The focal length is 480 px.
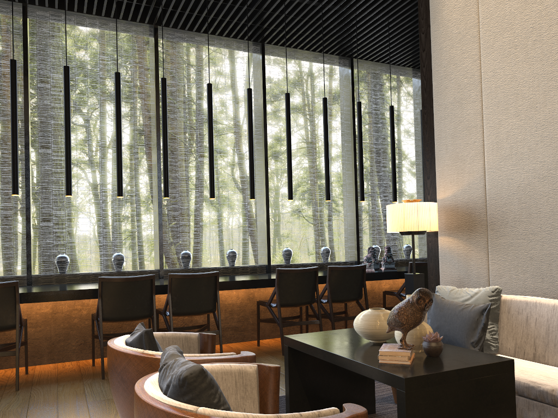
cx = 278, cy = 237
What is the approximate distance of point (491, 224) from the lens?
10.9ft

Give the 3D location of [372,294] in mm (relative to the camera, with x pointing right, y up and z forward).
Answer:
(1170, -710, 6038)

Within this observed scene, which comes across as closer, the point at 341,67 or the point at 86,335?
the point at 86,335

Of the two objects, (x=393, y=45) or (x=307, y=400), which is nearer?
(x=307, y=400)

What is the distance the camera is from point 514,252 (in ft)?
10.3

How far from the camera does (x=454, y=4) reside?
3.59 meters

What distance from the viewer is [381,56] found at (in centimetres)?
742

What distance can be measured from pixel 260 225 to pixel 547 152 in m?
4.32

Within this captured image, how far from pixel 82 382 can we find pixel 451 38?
3883mm

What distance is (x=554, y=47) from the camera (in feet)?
9.44

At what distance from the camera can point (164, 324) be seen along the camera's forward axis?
195 inches

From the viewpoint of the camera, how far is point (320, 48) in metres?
7.07

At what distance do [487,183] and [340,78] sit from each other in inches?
194

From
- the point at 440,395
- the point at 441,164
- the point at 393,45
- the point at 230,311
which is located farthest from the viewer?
the point at 393,45

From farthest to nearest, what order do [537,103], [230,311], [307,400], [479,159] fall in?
1. [230,311]
2. [479,159]
3. [537,103]
4. [307,400]

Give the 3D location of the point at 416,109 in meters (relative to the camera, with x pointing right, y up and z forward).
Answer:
(2.37, 2.21, 8.33)

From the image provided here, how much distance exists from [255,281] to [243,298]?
0.40m

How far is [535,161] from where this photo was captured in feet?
9.86

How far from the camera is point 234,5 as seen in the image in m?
5.82

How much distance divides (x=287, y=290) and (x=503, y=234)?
2132 millimetres

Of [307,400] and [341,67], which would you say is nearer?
[307,400]

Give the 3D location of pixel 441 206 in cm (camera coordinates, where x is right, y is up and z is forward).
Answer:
(126, 25, 375)

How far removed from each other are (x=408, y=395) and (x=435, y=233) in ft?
7.37
